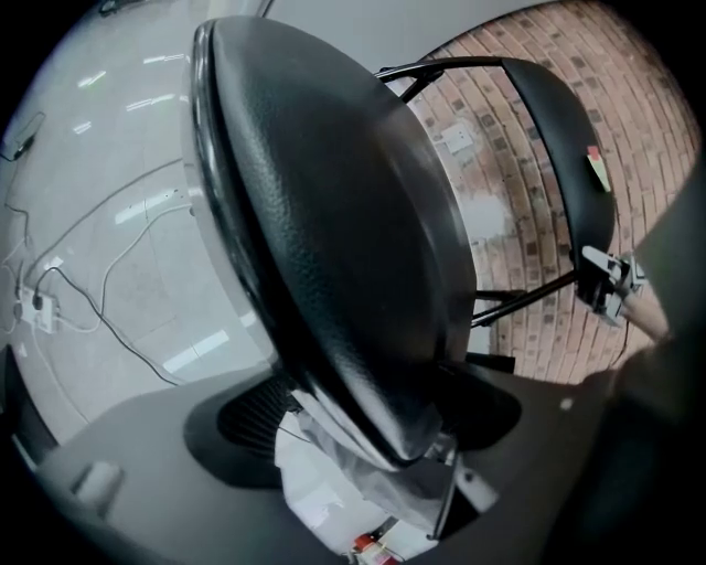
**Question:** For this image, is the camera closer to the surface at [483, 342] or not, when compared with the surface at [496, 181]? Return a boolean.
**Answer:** false

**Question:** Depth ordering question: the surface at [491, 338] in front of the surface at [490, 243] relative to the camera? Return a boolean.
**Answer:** false

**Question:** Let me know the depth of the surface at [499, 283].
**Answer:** 51.1 centimetres

